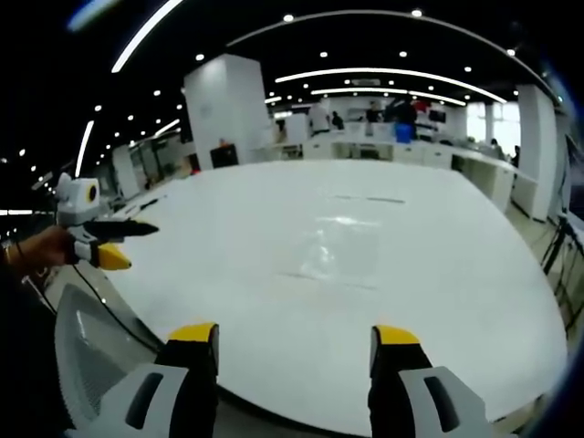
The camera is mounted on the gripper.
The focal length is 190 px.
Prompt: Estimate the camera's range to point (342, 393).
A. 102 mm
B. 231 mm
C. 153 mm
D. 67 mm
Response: C. 153 mm

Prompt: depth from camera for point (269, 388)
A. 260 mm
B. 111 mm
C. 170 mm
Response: C. 170 mm

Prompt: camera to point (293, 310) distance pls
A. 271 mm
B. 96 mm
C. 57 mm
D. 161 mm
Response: A. 271 mm

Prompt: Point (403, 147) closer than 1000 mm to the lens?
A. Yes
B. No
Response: B. No

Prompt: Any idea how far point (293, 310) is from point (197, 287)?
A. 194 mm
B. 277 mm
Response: A. 194 mm

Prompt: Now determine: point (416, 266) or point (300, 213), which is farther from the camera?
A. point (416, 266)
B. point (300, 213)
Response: B. point (300, 213)

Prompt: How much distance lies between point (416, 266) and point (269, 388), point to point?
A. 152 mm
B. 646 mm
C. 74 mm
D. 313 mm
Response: D. 313 mm

